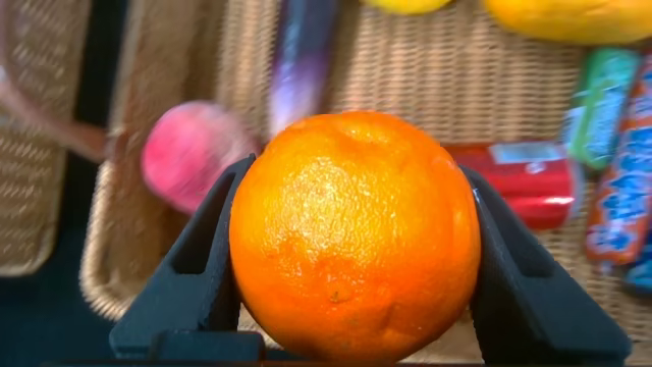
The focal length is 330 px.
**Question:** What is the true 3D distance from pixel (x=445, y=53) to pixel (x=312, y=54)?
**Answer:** 106 mm

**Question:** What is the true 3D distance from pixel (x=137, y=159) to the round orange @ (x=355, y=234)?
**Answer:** 183 mm

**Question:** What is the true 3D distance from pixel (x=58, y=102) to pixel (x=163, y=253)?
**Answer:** 144 mm

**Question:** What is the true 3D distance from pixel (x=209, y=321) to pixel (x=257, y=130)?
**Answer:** 195 mm

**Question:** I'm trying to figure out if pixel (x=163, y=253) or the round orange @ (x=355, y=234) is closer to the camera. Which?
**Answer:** the round orange @ (x=355, y=234)

